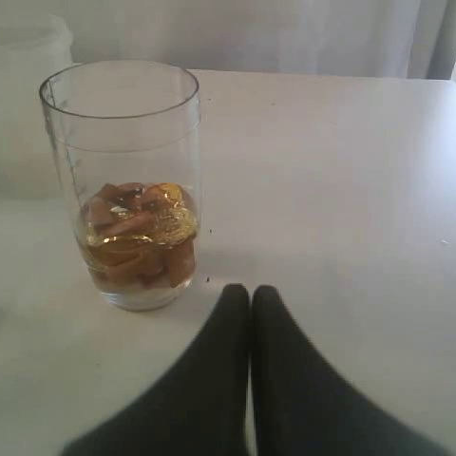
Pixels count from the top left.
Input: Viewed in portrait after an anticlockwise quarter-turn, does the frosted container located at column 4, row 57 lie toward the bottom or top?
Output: Bottom
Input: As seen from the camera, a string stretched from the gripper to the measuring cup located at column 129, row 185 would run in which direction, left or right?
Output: Left
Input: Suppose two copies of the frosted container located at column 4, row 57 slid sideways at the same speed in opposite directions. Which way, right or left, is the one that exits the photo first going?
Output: Left
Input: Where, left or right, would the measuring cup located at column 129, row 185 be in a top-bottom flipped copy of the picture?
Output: Left
